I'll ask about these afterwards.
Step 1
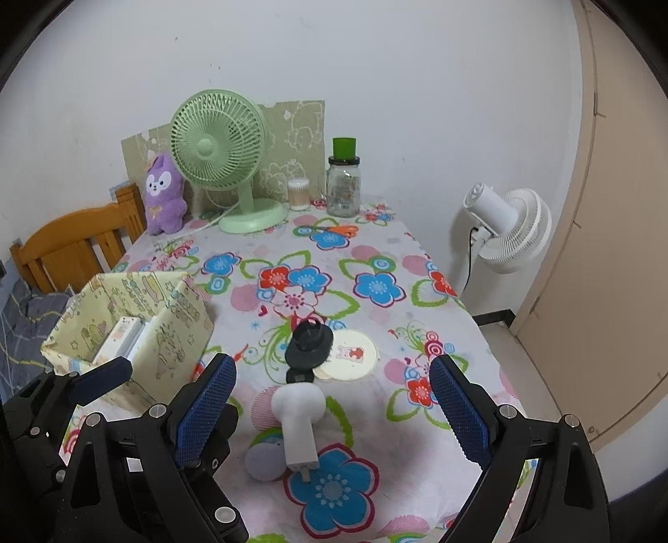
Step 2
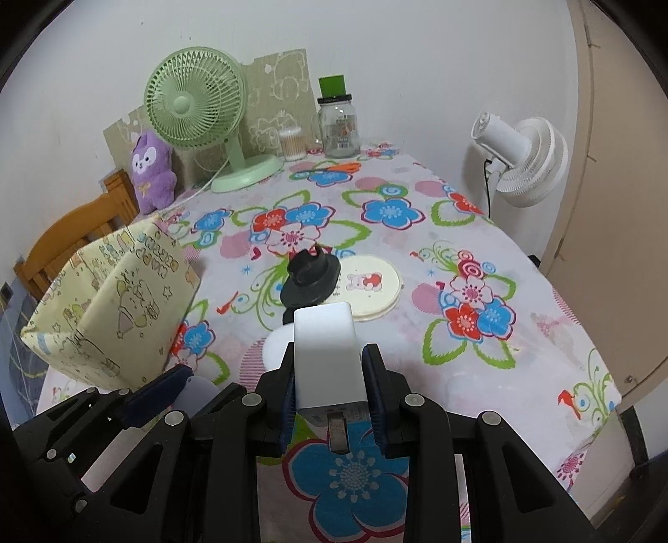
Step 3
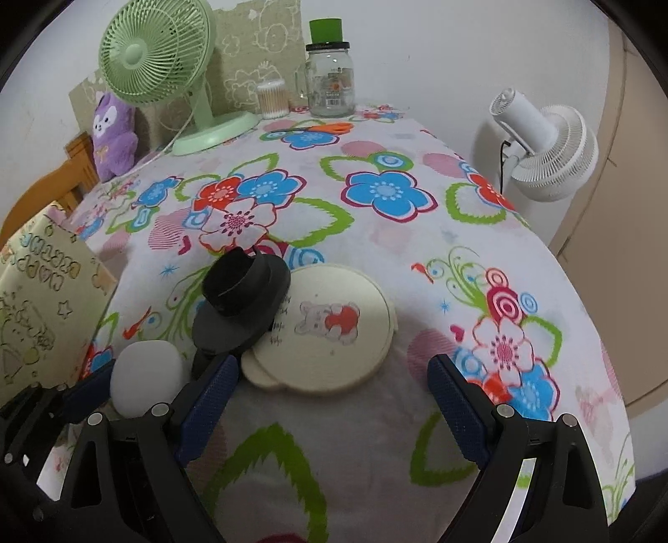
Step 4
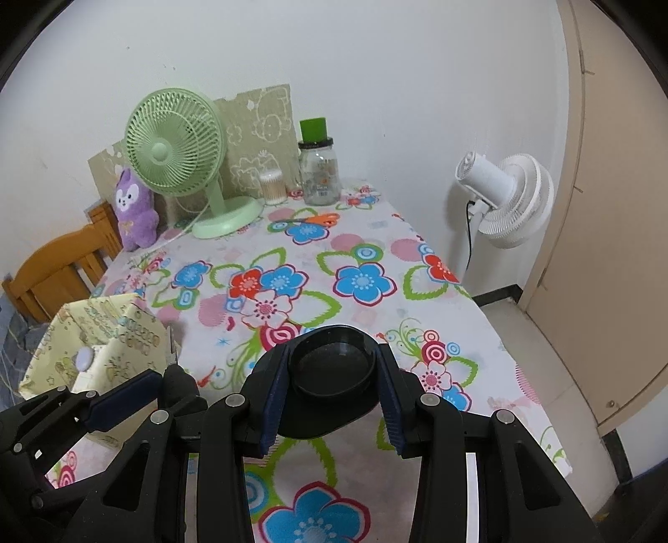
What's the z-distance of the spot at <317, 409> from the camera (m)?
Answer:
about 0.104 metres
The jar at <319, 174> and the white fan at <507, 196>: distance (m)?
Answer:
about 0.485 metres
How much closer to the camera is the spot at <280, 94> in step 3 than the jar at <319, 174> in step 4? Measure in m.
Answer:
0.108 metres
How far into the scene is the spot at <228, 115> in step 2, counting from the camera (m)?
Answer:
about 0.353 metres
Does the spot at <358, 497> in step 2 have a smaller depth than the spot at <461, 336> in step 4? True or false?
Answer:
true
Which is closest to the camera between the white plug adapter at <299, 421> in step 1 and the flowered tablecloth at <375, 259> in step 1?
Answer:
the white plug adapter
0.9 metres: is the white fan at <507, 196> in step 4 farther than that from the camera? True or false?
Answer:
false
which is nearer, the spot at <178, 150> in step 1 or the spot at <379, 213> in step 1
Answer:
the spot at <178, 150> in step 1
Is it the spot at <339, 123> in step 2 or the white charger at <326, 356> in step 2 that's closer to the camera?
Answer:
the white charger at <326, 356> in step 2
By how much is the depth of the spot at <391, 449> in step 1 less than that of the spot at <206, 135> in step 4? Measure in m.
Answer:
0.123 metres
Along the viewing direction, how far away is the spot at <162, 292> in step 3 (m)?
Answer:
about 0.157 metres
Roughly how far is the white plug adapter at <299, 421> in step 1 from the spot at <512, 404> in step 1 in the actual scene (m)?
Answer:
about 0.245 metres
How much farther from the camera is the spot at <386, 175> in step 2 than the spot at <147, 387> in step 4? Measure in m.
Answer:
0.298 metres
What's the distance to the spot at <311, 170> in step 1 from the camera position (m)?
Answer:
about 0.649 metres
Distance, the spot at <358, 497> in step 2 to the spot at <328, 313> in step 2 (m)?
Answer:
about 0.113 metres
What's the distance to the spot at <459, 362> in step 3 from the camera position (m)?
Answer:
about 0.114 metres
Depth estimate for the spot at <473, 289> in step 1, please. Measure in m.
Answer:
about 1.063 metres
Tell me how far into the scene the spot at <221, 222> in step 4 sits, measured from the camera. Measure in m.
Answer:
about 0.487 metres
